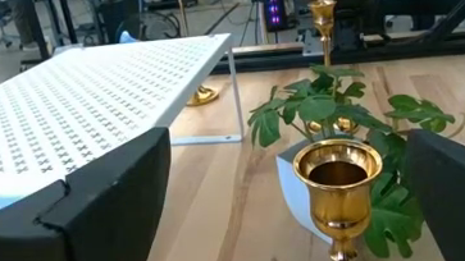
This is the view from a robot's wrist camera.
What move in the plane perpendicular to the gripper's axis makes the tool tip face the short holder seen at (338, 184) head-on? Measure in cm.
You'd go 2.3 centimetres to the right and 4.0 centimetres down.

Robot self-check: advance 7.8 centimetres in gripper direction; still short of the short holder seen at (338, 184)? True or false?
false

